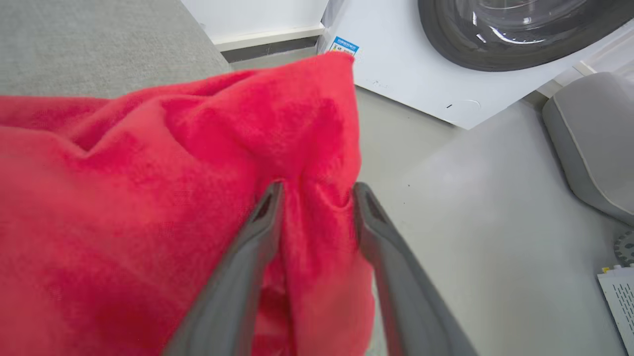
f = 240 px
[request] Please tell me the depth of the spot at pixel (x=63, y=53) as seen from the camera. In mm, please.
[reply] approx. 122 millimetres
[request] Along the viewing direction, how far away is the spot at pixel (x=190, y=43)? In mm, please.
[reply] approx. 168 millimetres
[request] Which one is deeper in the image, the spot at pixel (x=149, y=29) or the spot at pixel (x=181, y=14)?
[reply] the spot at pixel (x=181, y=14)
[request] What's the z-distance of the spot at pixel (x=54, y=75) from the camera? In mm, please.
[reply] approx. 116 millimetres
